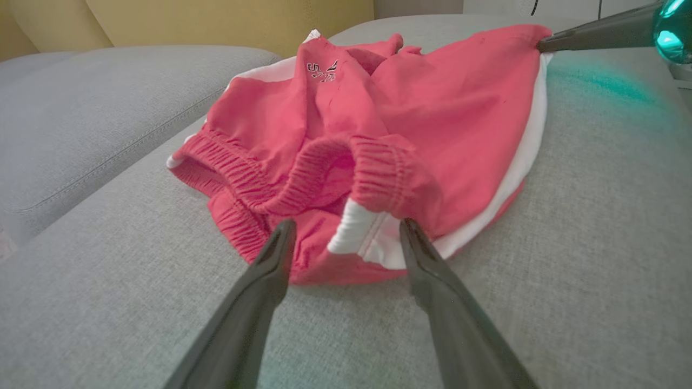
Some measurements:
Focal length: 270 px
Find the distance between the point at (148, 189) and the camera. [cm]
19.6 centimeters

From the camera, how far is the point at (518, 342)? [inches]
4.0 inches

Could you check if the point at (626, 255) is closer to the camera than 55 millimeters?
no

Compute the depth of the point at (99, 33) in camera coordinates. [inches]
41.4 inches

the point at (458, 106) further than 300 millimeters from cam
no

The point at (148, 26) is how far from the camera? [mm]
847 millimeters

